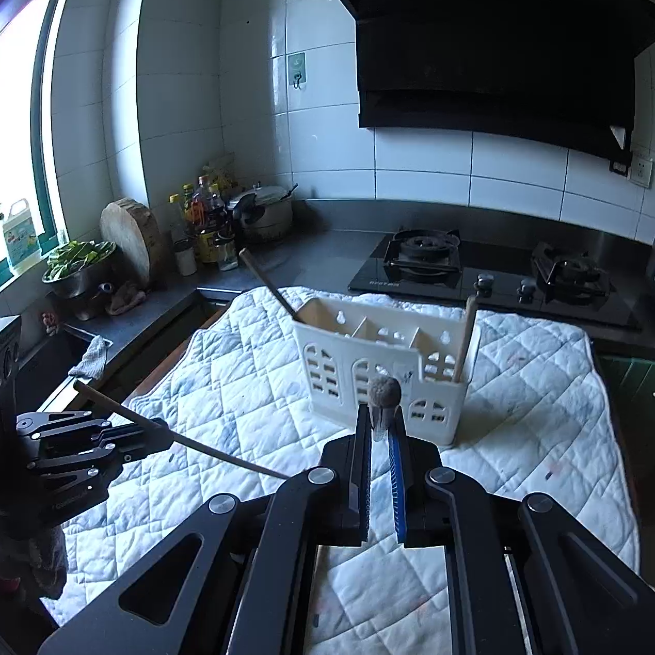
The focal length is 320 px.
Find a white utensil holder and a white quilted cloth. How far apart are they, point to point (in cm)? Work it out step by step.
White utensil holder: pixel (349, 344), depth ≈ 30.9 cm
White quilted cloth: pixel (535, 425), depth ≈ 37.5 cm
Offset across the image ≈ 26.5 cm
Depth offset = 37.5 - 30.9 = 6.6 cm
Straight-line distance = √(offset across the image² + depth offset²) = √(26.5² + 6.6²) = 27.3 cm
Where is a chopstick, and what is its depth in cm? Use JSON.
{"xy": [245, 255], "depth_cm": 27.9}
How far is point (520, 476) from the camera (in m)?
0.318
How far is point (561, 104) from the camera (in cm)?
63.5
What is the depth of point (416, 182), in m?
0.999
